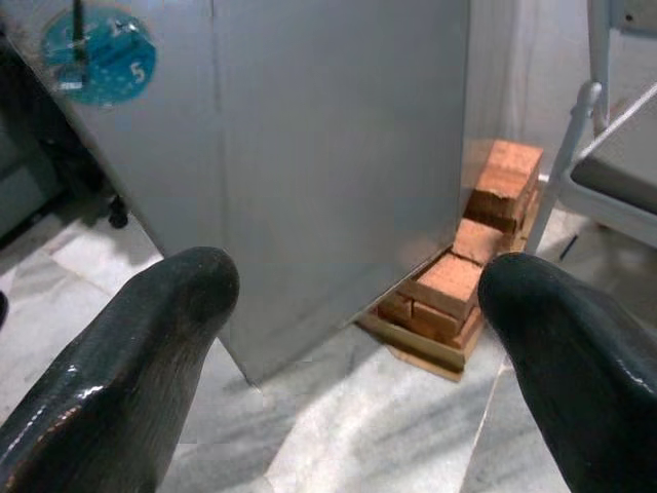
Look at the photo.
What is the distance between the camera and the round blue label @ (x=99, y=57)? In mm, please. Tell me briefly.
About 277 mm from the camera.

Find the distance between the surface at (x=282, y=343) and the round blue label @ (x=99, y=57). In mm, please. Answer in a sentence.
That's roughly 432 mm.

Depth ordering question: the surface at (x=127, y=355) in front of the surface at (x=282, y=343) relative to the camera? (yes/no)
Yes.

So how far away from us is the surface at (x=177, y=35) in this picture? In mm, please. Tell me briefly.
Approximately 301 mm.

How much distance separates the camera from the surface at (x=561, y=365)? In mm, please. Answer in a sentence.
It's 73 mm away.

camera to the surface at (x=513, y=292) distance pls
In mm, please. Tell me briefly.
89 mm, roughly.

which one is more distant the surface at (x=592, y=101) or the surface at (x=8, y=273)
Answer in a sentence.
The more distant is the surface at (x=8, y=273).

